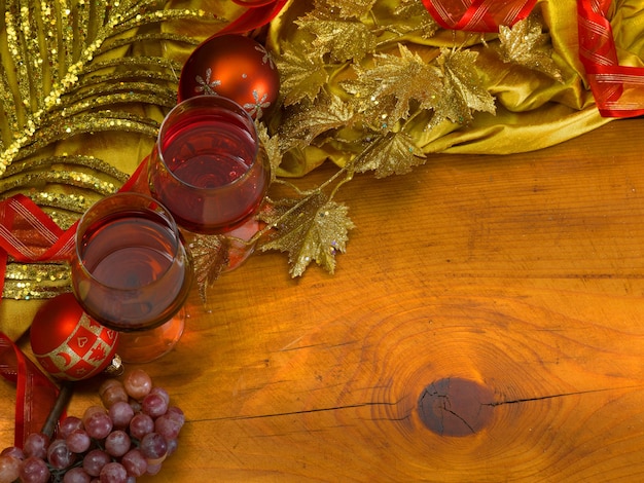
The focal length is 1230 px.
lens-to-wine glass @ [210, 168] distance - 855 mm
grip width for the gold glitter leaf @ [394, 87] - 65 mm
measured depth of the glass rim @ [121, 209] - 810 mm
